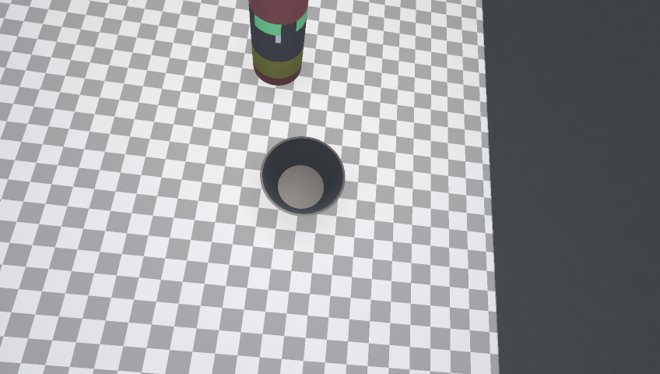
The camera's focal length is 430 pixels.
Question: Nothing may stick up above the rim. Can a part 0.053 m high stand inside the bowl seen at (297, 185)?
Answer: no

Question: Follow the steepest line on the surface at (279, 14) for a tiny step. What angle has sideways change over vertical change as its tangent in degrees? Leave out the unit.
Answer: 2

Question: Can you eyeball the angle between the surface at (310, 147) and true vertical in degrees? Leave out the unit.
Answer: 23

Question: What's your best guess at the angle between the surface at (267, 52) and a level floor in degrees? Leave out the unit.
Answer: 90

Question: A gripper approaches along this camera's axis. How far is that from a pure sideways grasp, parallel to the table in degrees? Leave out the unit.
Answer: 70

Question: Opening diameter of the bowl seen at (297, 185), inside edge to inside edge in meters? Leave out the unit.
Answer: 0.081

